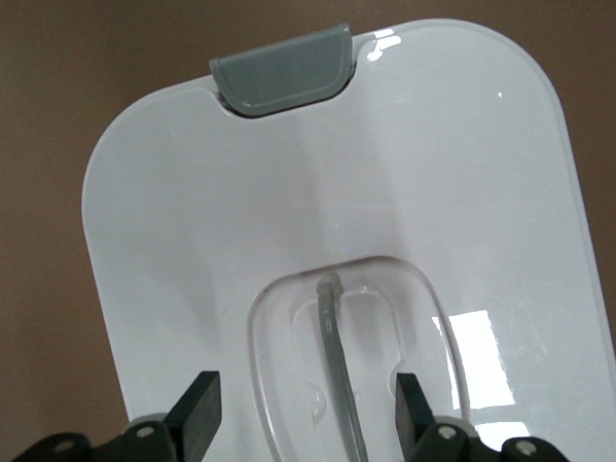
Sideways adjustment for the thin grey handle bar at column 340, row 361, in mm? The side-to-side move that centers the gripper on the thin grey handle bar at column 340, row 361 is 14 mm right.
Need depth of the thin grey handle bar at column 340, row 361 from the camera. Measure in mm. The scene depth at the thin grey handle bar at column 340, row 361 is 187 mm.
